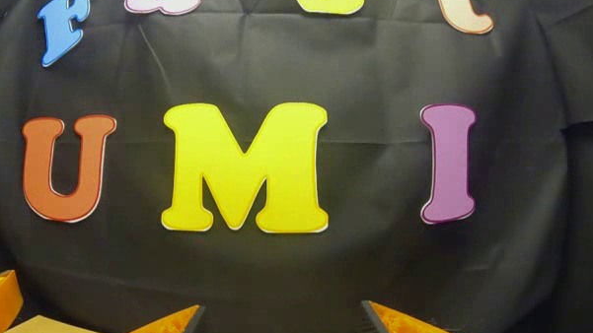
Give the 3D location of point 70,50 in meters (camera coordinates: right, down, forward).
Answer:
(-0.612, -0.361, 0.652)

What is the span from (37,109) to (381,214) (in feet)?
3.042

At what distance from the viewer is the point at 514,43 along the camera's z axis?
0.739 metres

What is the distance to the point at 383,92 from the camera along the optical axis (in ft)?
2.341

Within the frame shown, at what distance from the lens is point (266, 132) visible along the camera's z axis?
2.203 ft

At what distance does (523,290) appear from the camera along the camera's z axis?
2.128 ft

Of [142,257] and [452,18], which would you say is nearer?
[142,257]

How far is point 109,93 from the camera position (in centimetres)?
65.0

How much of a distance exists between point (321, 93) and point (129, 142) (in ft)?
1.492

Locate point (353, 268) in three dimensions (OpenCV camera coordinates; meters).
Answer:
(0.127, 0.253, 0.656)

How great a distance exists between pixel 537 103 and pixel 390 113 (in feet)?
1.613

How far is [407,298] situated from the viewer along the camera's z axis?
2.174 ft

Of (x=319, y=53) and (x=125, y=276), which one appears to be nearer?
(x=125, y=276)

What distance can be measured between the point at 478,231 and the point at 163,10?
3.370ft

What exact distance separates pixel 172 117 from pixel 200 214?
251mm

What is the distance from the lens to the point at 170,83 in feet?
2.227

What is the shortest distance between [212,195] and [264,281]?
0.780 feet

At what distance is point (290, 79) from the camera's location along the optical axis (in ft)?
2.310

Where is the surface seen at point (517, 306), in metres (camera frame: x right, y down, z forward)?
(0.620, 0.441, 0.645)

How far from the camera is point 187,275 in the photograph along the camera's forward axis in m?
0.630
